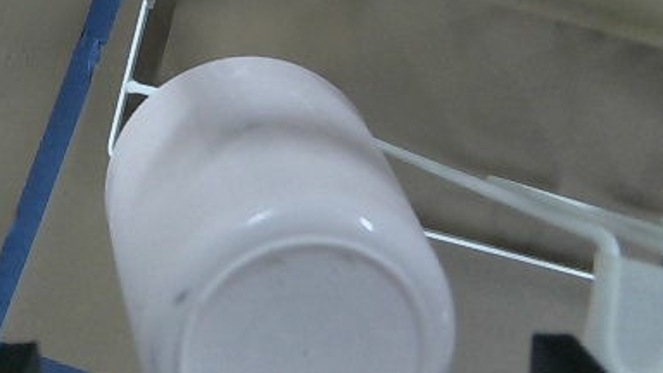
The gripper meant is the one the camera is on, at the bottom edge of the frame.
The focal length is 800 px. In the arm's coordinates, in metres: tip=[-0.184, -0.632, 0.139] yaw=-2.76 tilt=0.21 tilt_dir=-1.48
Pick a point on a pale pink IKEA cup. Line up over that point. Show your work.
Pale pink IKEA cup: pixel (277, 346)
Going straight down, the gripper lands at: (280, 356)
Error right in the image ≈ -0.003 m
Error up in the image ≈ 0.008 m
Image right, in the arm's axes = (cos(yaw), sin(yaw)) = (cos(-2.76), sin(-2.76)) = (-0.928, -0.372)
Image up, in the arm's axes = (-sin(yaw), cos(yaw)) = (0.372, -0.928)
Move = error right * image right + error up * image up = -0.003 * (-0.928, -0.372) + 0.008 * (0.372, -0.928) = (0.006, -0.006) m
Goal = tip + move = (-0.184, -0.632) + (0.006, -0.006) = (-0.178, -0.638) m
Distance to move = sqrt(0.006^2 + (-0.006)^2) = 0.008 m
Lined up already (within 0.02 m)? 0.008 < 0.02, so yes
